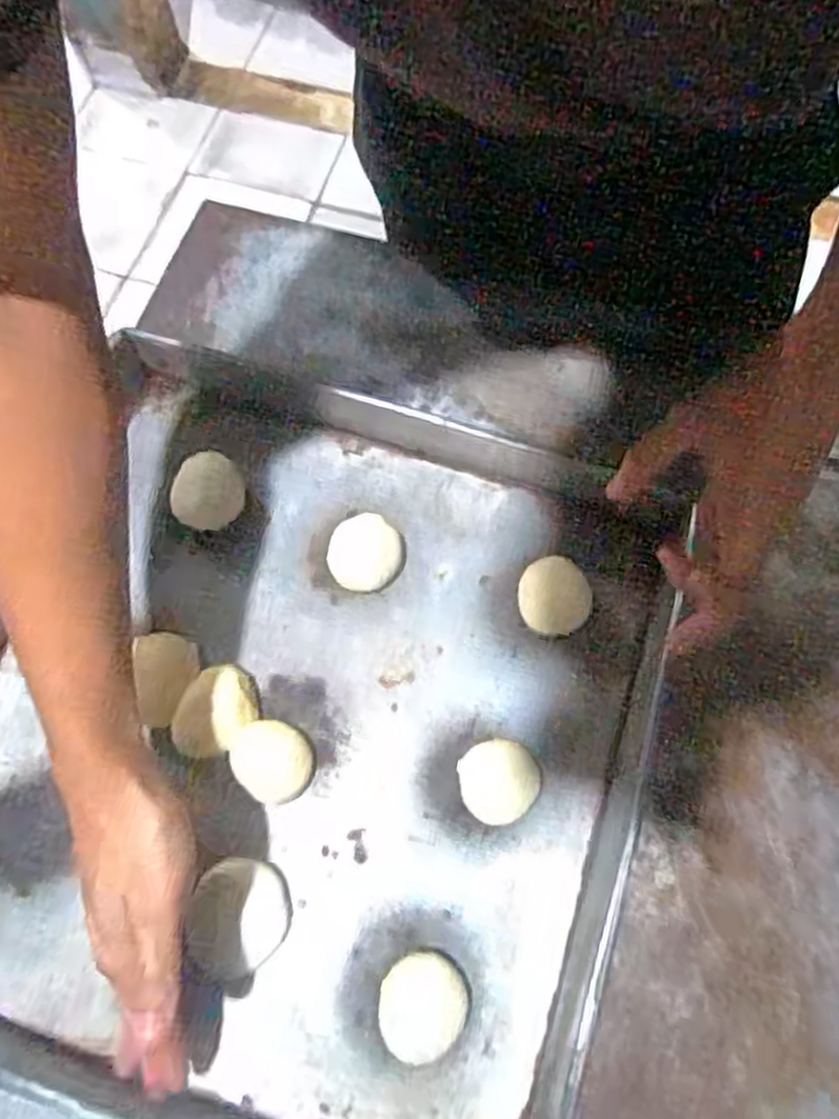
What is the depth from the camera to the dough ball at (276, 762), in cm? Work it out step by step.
Edge pixels: (228, 762), (315, 762)
Physical size across the view ~ 5.8 cm
Size in pixels = 315 - 228 = 87 px
Focal length ~ 780 px
Distance = focal length * physical size / size in pixels = 780 * 5.8 / 87 = 52.0 cm
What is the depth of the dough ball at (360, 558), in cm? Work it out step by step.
Edge pixels: (364, 511), (364, 594)
Physical size across the view ~ 6.1 cm
Size in pixels = 594 - 511 = 83 px
Distance = focal length * physical size / size in pixels = 780 * 6.1 / 83 = 57.3 cm
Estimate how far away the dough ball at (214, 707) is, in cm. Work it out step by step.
Edge pixels: (249, 674), (178, 752)
Physical size across the view ~ 7.2 cm
Size in pixels = sqrt((249 - 178)**2 + (752 - 674)**2) = 105 px
Distance = focal length * physical size / size in pixels = 780 * 7.2 / 105 = 53.5 cm
